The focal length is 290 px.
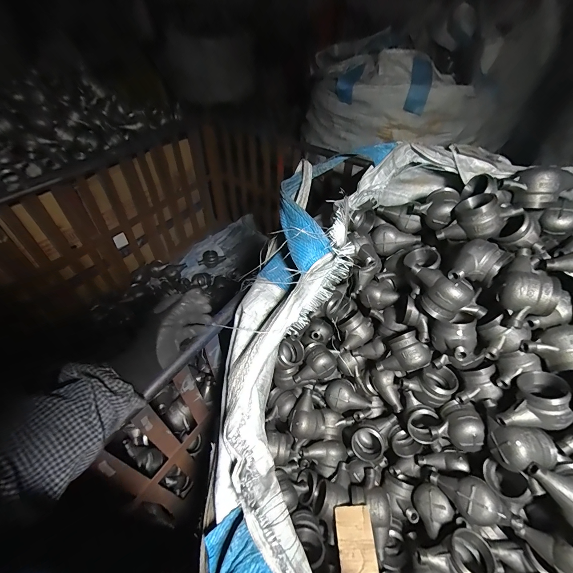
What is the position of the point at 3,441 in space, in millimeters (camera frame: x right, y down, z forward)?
(-304, 166, 311)

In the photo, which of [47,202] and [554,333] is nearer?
[554,333]

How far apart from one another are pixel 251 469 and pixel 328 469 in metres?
0.381

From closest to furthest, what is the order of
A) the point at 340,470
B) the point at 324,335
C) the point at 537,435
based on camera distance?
the point at 537,435 → the point at 340,470 → the point at 324,335

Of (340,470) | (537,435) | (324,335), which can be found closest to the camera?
(537,435)

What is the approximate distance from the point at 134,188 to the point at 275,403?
45.62 inches

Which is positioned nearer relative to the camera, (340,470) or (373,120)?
(340,470)

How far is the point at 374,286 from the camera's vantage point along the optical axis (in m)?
0.787

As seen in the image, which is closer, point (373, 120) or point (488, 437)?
point (488, 437)

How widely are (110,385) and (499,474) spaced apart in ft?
2.627

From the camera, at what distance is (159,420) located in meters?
0.612

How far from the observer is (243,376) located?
52.3cm

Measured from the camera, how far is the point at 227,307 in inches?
25.80

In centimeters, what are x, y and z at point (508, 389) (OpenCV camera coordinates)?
(45.3, 21.0, 59.1)

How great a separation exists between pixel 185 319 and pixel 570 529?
750 mm

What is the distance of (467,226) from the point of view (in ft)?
2.065

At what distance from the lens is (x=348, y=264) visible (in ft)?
1.799

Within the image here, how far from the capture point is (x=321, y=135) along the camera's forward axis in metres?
1.790

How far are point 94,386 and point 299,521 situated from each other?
2.007 ft

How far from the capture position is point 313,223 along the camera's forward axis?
0.572m

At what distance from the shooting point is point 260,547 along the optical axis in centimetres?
41.0

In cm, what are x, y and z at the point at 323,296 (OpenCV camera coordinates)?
(6.8, 1.9, 53.8)

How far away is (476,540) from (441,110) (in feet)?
5.443
